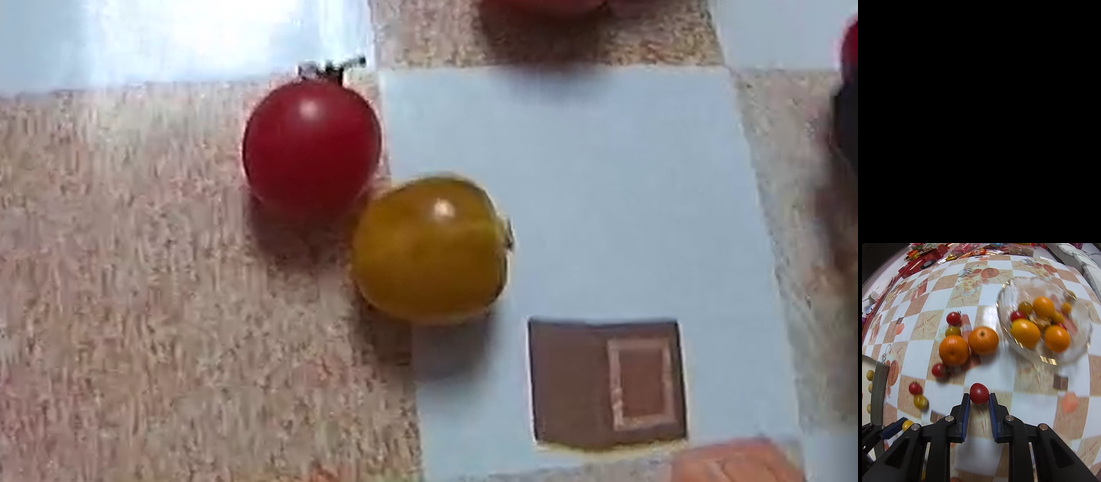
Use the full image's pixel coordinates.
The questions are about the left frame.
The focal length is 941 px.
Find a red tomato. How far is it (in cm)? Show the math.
Pixel: (309, 146)
Endpoints: (301, 67), (323, 232)
Size in the image = sqrt((323 - 301)^2 + (232 - 67)^2) = 166 px
Real size: about 2.3 cm
Distance from the camera = focal length * real size / size in the image = 941 * 2.3 / 166 = 13.0 cm
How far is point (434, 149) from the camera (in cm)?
14.3
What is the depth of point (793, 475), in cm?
13.6
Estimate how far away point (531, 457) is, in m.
0.134
